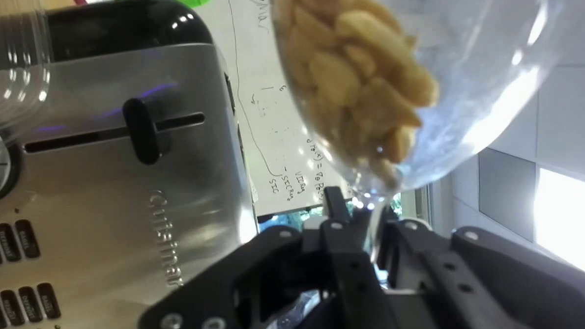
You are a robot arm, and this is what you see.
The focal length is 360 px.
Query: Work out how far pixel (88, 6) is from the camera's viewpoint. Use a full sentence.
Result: The scene depth at pixel (88, 6) is 21.3 cm.
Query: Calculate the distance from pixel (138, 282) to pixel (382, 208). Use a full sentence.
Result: Measured point to point, pixel (138, 282) and pixel (382, 208) are 15.9 cm apart.
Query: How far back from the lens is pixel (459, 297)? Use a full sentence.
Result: Seen from the camera, pixel (459, 297) lies at a depth of 8.4 cm.
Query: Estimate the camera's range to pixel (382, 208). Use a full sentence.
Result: In camera coordinates, pixel (382, 208) has a depth of 14.2 cm.
